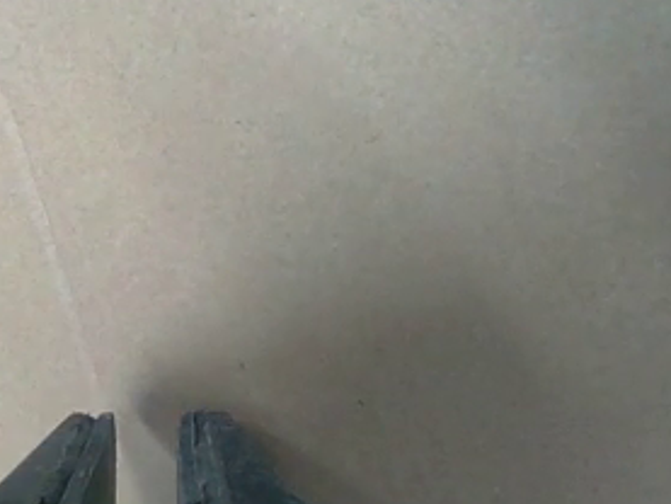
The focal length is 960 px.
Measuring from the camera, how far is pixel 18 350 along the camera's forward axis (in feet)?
0.583

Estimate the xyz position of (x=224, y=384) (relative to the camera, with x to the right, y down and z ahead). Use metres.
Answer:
(-0.018, 0.022, 0.155)

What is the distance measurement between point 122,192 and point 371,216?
4.4 centimetres

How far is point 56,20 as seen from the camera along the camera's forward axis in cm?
15.1

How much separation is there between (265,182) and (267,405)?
1.42 inches

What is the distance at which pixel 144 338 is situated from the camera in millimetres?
160

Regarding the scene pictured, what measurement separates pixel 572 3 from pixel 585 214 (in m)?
0.025

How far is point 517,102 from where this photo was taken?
123 millimetres

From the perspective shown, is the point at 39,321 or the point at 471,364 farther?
the point at 39,321

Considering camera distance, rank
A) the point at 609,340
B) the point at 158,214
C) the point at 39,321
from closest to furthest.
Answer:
the point at 609,340
the point at 158,214
the point at 39,321

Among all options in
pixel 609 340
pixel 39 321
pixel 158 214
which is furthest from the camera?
pixel 39 321

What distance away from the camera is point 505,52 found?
122 millimetres

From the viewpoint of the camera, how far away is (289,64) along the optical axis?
135 millimetres

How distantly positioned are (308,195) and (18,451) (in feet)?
0.306

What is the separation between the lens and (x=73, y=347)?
169 mm

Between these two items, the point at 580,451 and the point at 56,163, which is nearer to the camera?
the point at 580,451

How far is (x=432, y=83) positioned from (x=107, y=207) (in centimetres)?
5.9

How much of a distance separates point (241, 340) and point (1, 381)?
0.063 meters

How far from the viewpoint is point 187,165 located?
0.146 m

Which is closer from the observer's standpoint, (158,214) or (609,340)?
(609,340)

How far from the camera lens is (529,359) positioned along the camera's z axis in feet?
0.427

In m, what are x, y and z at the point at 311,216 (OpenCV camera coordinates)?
(-0.004, -0.005, 0.139)

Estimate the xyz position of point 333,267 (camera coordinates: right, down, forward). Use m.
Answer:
(-0.001, 0.002, 0.140)
